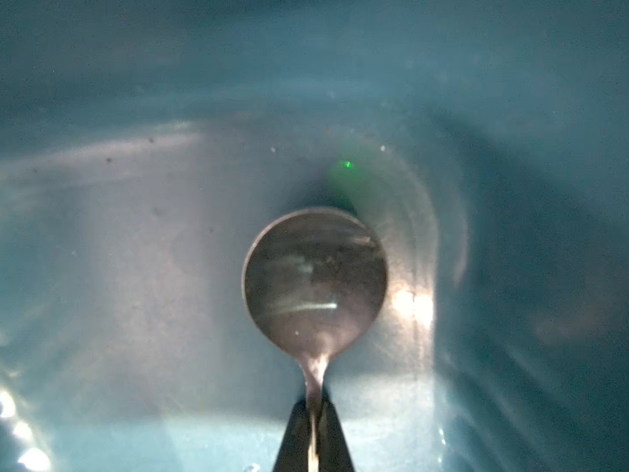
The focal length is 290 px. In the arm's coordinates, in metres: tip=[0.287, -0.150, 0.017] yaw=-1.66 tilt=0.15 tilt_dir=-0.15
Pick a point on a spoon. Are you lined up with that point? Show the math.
Spoon: at (332, 313)
Going straight down, the gripper lands at: (313, 417)
Error right in the picture ≈ 0.004 m
Error up in the picture ≈ 0.041 m
Picture right, in the arm's axes = (cos(yaw), sin(yaw)) = (cos(-1.66), sin(-1.66)) = (-0.089, -0.996)
Picture up, in the arm's axes = (-sin(yaw), cos(yaw)) = (0.996, -0.089)
Move = error right × picture right + error up × picture up = 0.004 × (-0.089, -0.996) + 0.041 × (0.996, -0.089) = (0.040, -0.008) m
New position = tip + move = (0.287, -0.150) + (0.040, -0.008) = (0.327, -0.158) m
Distance to move = √(0.040² + (-0.008)²) = 0.041 m
Lined up (within 0.02 m)? 0.041 ≥ 0.02, so no
